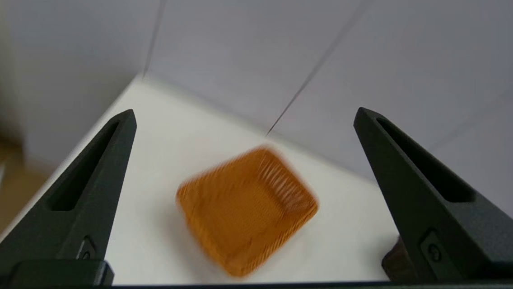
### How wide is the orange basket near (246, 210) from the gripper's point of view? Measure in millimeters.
203 millimeters.

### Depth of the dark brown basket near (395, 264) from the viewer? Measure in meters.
0.695 meters.

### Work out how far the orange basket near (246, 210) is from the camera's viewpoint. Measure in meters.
0.677 meters.

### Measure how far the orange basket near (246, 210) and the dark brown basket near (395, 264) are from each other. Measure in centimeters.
38.5 centimeters.

